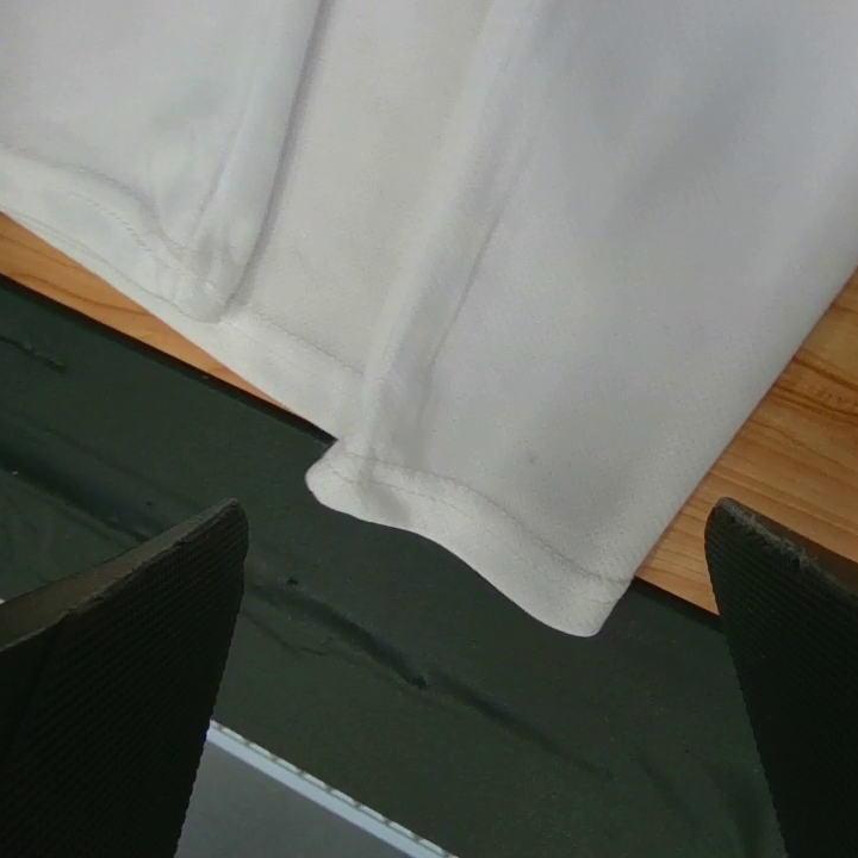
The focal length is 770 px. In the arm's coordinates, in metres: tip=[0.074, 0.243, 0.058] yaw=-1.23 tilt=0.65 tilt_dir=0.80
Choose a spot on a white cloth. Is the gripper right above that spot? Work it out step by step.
White cloth: at (571, 204)
Going straight down, the gripper lands at: (546, 437)
Offset right in the picture ≈ 0.006 m
Offset up in the picture ≈ 0.057 m
Picture right, in the arm's axes = (cos(yaw), sin(yaw)) = (cos(-1.23), sin(-1.23)) = (0.334, -0.942)
Picture up, in the arm's axes = (-sin(yaw), cos(yaw)) = (0.942, 0.334)
Move = offset right * picture right + offset up * picture up = 0.006 * (0.334, -0.942) + 0.057 * (0.942, 0.334) = (0.056, 0.013) m
Goal = tip + move = (0.074, 0.243) + (0.056, 0.013) = (0.130, 0.256) m
Distance to move = sqrt(0.056^2 + 0.013^2) = 0.057 m
Lined up (within 0.02 m)? 0.057 >= 0.02, so no
